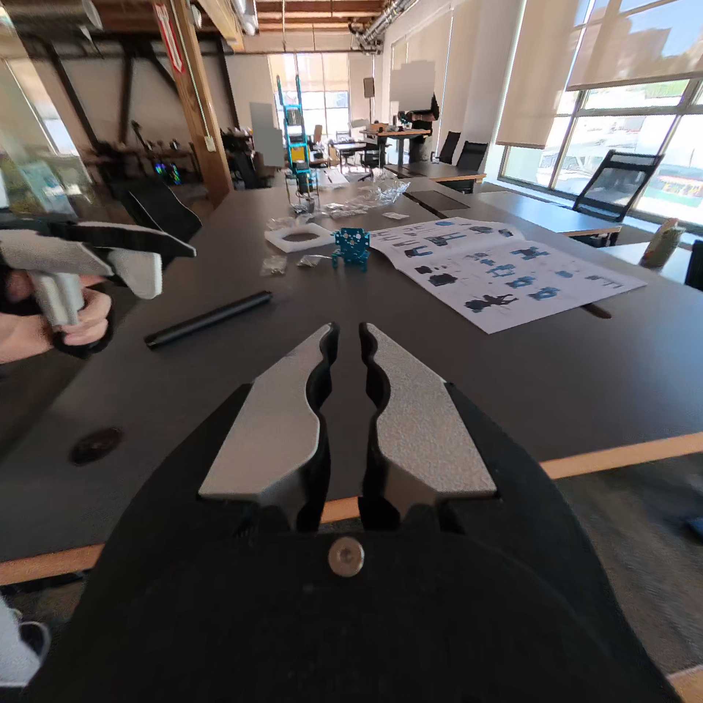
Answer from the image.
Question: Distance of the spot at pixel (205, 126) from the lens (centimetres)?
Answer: Approximately 326 cm.

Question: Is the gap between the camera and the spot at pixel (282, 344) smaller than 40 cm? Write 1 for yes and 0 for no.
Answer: 1

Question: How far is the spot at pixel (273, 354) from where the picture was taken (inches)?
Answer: Roughly 12 in.

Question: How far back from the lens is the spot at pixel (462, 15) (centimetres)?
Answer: It's 496 cm away.

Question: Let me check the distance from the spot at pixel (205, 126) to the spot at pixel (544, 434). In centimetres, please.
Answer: Best guess: 434 cm.

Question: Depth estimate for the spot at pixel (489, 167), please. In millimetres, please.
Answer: About 4964 mm.

